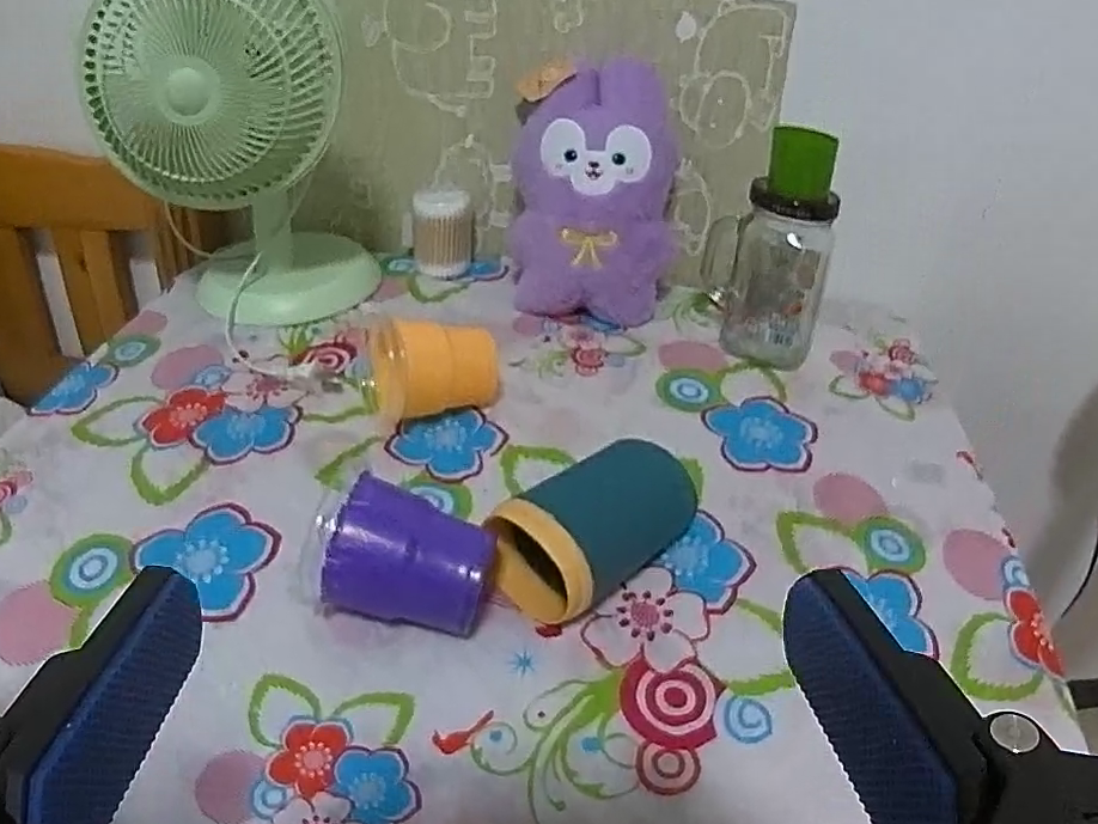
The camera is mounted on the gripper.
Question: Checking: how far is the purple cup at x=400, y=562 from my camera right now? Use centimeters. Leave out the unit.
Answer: 31.8

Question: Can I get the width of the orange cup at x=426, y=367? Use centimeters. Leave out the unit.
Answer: 5.8

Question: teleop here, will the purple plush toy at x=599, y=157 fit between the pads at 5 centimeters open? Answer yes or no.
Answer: no

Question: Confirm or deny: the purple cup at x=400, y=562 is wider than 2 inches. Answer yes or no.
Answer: yes

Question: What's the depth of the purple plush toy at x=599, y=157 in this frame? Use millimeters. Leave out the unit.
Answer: 579

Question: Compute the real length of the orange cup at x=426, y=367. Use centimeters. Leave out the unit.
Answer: 9.0

